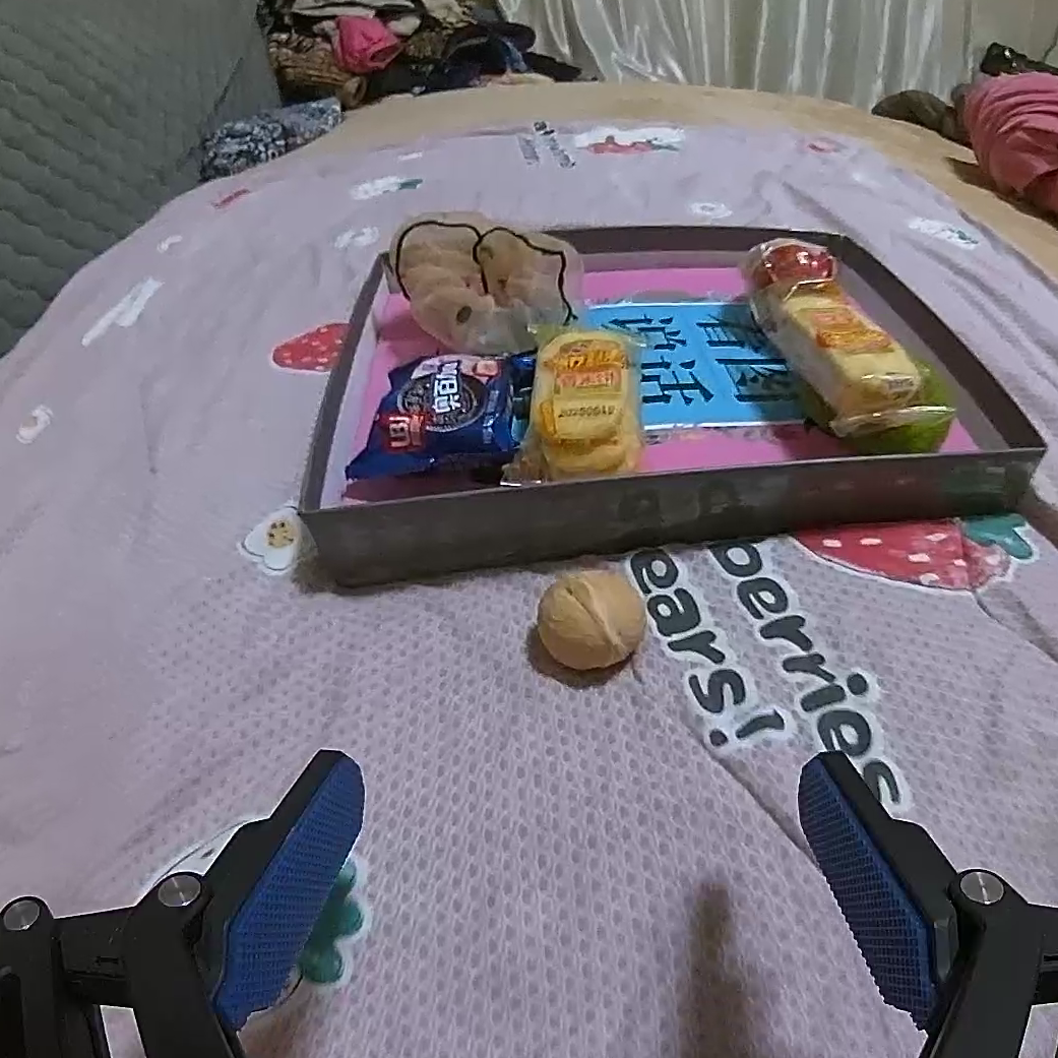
**Would you say the walnut at (590, 619) is wider than 2 inches?**
No

